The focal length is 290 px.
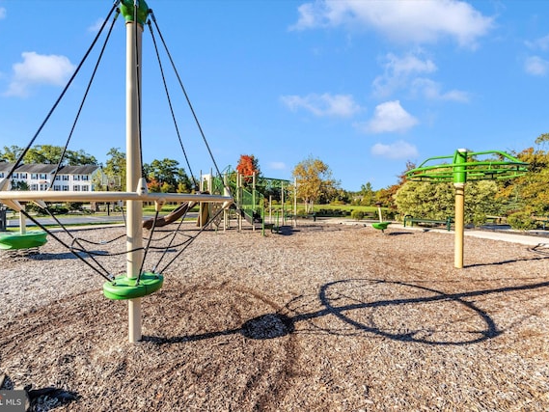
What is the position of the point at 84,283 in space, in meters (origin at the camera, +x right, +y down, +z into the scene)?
(-4.17, 1.70, 6.14)

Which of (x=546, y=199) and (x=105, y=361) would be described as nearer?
(x=105, y=361)

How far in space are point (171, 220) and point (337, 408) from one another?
11490mm

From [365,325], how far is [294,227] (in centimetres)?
1413

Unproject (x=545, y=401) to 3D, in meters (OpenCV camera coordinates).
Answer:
(2.61, 1.89, 2.82)

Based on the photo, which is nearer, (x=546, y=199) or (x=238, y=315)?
(x=238, y=315)

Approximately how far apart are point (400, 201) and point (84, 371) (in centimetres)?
2002

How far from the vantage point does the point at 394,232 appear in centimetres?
1592

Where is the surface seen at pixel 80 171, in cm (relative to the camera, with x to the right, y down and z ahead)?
(-4093, -728, 5907)

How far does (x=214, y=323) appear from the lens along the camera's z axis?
14.0 feet

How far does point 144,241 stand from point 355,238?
937cm

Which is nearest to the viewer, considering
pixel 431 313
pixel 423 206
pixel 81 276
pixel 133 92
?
pixel 133 92

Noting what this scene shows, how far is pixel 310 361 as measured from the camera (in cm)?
339

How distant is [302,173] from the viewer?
34541 millimetres

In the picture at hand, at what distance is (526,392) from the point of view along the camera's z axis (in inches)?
117

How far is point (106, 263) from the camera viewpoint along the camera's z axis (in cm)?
802

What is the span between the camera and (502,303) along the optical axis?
5.46 m

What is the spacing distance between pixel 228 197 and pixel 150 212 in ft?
104

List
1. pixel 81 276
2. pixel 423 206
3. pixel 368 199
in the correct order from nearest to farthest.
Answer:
pixel 81 276 → pixel 423 206 → pixel 368 199

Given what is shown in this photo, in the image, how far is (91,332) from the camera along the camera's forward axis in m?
3.87

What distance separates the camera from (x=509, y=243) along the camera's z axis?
11930 millimetres

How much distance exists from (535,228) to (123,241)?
24474 mm

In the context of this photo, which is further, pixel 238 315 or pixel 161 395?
pixel 238 315
